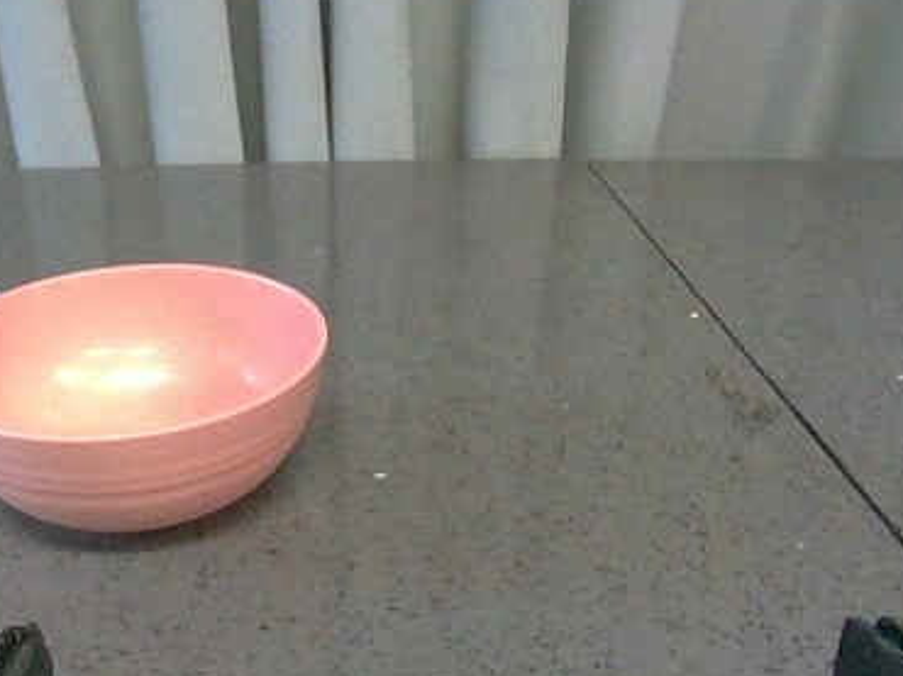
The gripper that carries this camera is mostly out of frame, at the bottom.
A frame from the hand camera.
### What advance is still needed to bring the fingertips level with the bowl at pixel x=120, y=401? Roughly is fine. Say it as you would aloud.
twenty-six centimetres

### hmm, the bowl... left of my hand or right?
left

